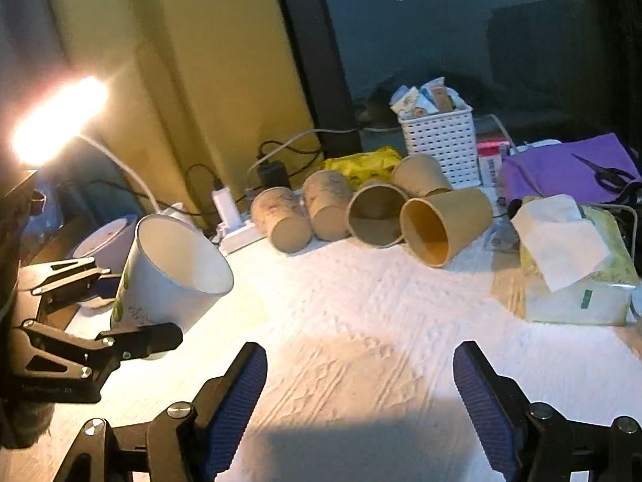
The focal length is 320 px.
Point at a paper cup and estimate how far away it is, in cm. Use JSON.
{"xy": [459, 225], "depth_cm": 28.2}
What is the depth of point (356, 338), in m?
0.262
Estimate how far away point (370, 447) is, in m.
0.179
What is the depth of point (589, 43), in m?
0.511
